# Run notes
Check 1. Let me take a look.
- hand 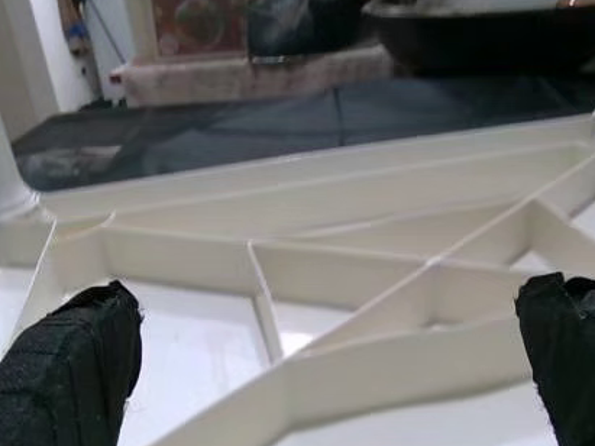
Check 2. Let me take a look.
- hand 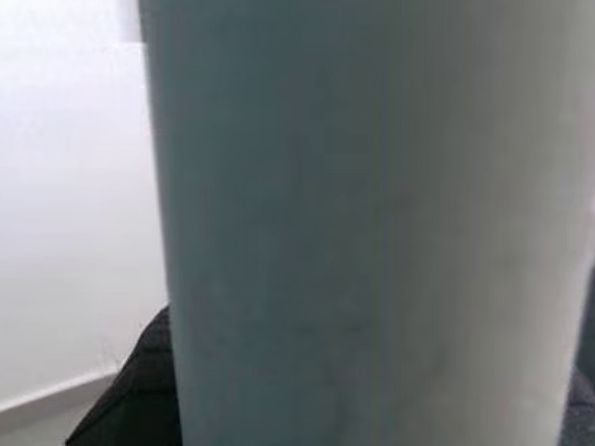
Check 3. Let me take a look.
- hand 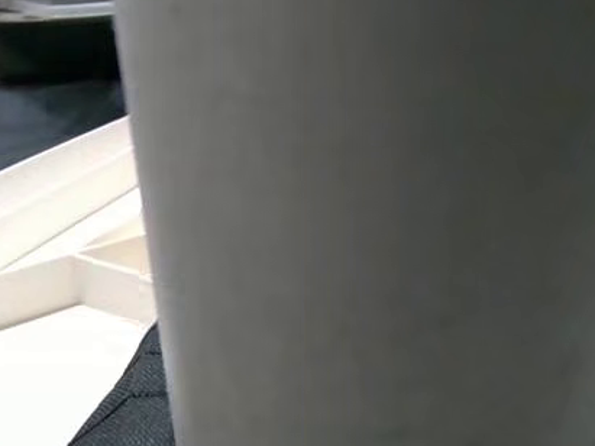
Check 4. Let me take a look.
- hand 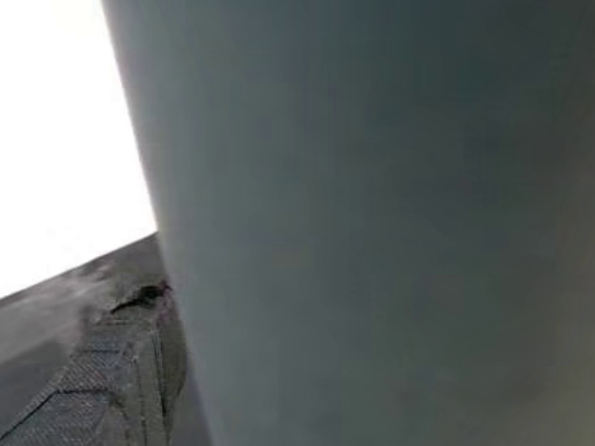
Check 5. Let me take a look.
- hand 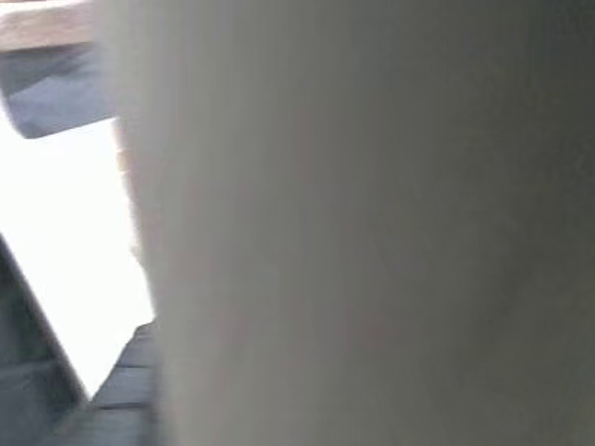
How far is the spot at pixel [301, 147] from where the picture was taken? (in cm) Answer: 5.3 cm
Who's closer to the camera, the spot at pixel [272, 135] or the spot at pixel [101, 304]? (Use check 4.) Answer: The spot at pixel [272, 135]
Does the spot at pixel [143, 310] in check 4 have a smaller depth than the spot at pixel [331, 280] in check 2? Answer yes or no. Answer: No
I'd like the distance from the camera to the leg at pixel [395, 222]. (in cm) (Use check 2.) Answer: 5.3 cm
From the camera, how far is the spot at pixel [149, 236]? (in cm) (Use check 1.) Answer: 32.0 cm
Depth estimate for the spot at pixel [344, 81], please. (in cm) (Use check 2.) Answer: 5.0 cm
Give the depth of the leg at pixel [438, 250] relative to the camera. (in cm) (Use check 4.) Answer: 5.4 cm
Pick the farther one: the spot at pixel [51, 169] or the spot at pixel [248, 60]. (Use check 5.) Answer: The spot at pixel [51, 169]
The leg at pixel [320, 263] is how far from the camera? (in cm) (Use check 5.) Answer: 5.5 cm
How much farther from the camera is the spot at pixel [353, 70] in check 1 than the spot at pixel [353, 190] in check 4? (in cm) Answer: 96.1 cm
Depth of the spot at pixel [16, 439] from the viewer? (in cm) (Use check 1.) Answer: 6.2 cm
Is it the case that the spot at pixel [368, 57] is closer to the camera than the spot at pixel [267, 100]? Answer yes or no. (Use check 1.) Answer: No
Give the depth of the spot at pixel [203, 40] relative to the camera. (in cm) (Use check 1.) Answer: 104.7 cm
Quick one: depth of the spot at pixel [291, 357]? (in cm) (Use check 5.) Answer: 6.0 cm
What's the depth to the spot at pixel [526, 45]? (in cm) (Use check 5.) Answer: 5.1 cm
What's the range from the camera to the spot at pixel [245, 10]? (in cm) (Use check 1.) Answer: 102.3 cm
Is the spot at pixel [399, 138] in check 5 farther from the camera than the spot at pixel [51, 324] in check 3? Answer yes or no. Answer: No
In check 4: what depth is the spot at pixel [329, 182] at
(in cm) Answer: 5.3 cm
